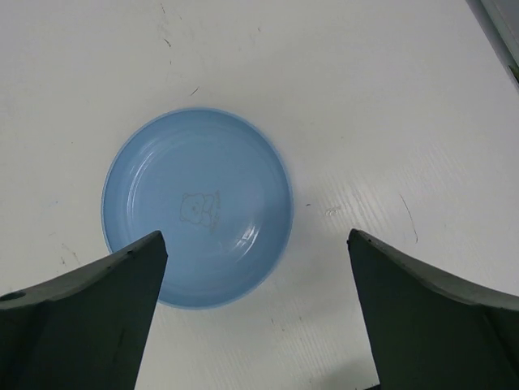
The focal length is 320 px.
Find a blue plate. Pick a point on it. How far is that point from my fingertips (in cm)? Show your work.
Where the fingertips would meet: pixel (257, 236), depth: about 14.9 cm
Blue plate: pixel (197, 176), depth: about 33.3 cm
Ahead = object depth - fingertip depth = 33.3 - 14.9 = 18.4 cm
Right of the fingertips: about -6.5 cm
Down from the fingertips: about -4.1 cm
Total distance = sqrt(ahead^2 + right^2 + down^2) = sqrt(18.4^2 + (-6.5)^2 + (-4.1)^2) = 19.9 cm
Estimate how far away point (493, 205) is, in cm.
28.8
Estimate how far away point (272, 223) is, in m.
0.313
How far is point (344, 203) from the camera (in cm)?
30.9
